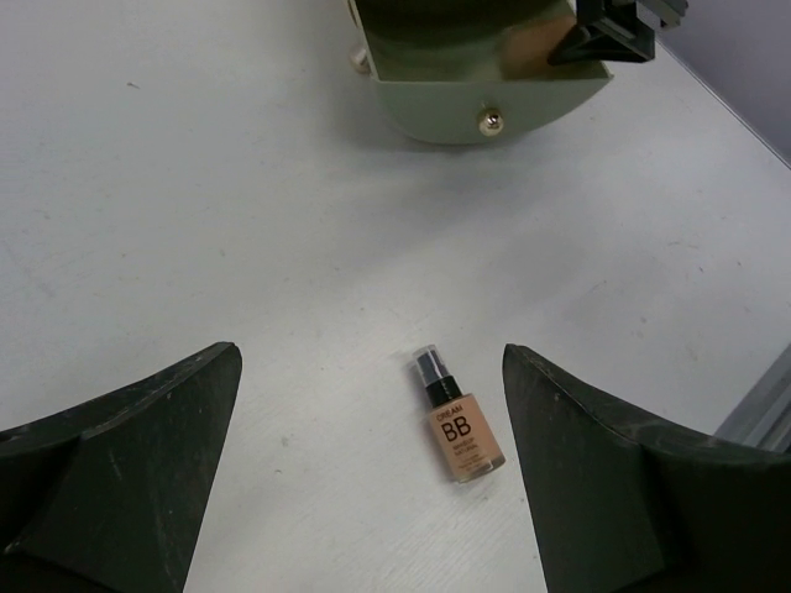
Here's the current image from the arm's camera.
**How far apart sideways are the gripper tips and the beige bottle located at column 460, row 430, and in what direction in cm?**
5.5 to the right

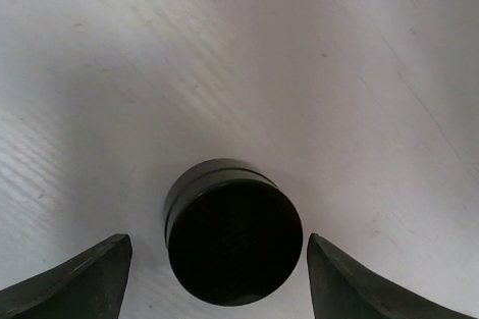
**How far apart sideways are the gripper tips and the small black round jar, and in what direction in cm?**
0.5 to the right

